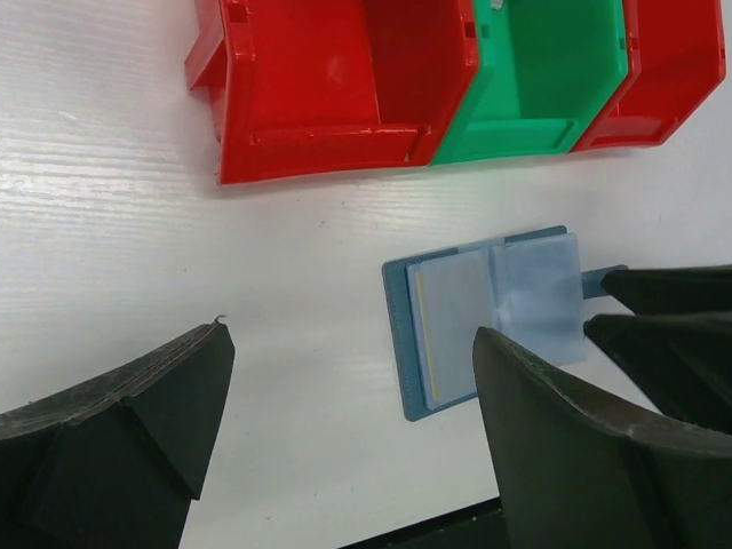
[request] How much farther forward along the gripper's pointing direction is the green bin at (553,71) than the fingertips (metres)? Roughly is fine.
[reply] 0.24 m
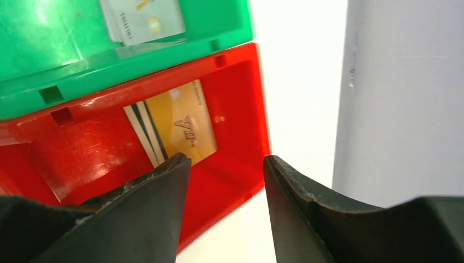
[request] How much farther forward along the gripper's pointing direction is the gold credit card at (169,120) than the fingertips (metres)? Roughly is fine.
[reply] 0.06 m
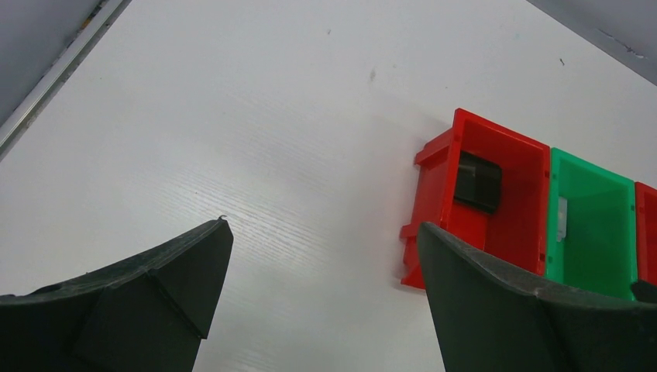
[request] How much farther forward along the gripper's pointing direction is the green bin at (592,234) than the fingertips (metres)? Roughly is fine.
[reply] 0.13 m
